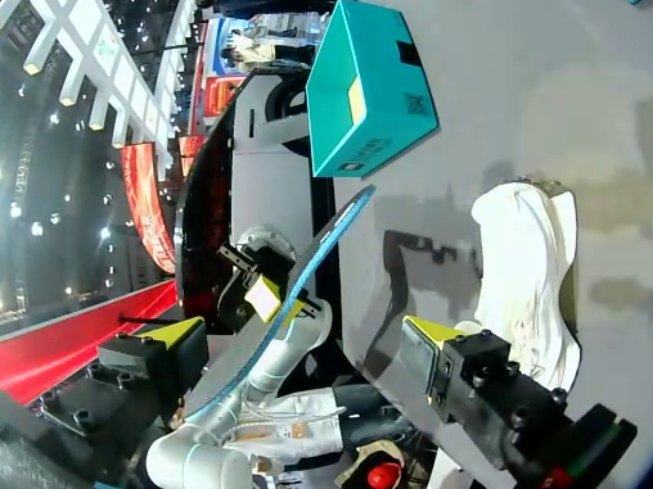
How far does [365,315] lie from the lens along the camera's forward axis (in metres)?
0.806

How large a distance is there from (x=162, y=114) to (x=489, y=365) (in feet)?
28.467

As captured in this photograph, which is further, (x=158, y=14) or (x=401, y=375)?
(x=158, y=14)

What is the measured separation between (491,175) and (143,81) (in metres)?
8.983

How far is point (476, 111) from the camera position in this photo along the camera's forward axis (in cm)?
32.0

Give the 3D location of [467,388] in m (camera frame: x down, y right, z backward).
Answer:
(0.044, 0.043, -0.067)

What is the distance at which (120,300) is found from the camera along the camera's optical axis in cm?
523.9

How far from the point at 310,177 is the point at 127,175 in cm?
588.8

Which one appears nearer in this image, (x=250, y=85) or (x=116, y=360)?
(x=116, y=360)

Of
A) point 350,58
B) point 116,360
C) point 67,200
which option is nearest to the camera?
point 116,360

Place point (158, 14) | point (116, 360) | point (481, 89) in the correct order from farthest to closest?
point (158, 14) > point (481, 89) > point (116, 360)

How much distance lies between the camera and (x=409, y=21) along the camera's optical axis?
397 millimetres

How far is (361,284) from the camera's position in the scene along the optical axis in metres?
0.828

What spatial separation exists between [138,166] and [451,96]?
759.9 centimetres

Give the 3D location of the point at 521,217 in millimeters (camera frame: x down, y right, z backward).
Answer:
(-20, 170, -193)

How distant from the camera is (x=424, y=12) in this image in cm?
34.7

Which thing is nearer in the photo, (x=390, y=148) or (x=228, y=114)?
(x=390, y=148)

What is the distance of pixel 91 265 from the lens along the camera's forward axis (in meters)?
4.586

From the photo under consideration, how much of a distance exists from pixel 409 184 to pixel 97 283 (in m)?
7.066

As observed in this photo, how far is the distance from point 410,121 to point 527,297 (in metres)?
0.326

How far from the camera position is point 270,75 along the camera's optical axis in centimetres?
260.9

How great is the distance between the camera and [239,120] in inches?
98.87

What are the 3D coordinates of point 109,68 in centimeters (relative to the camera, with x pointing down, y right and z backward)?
(-449.0, -549.9, -420.6)
